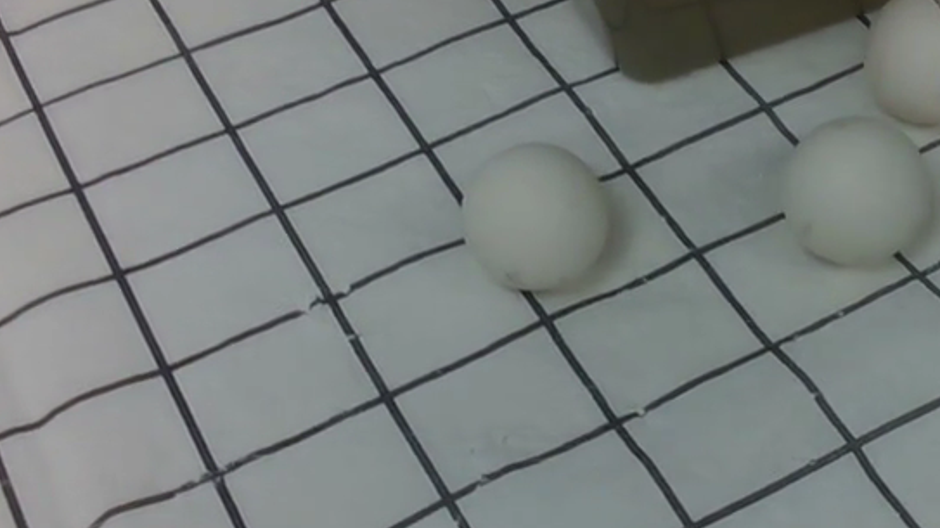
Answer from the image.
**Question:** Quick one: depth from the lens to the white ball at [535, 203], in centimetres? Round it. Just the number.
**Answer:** 41

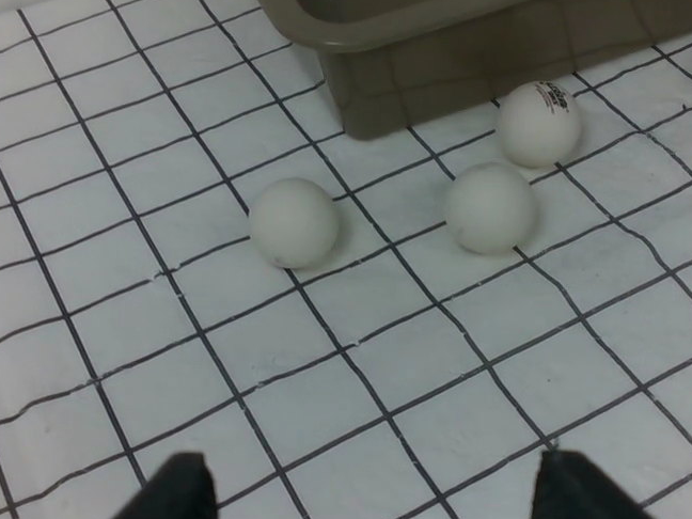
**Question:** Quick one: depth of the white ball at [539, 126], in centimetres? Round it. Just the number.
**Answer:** 44

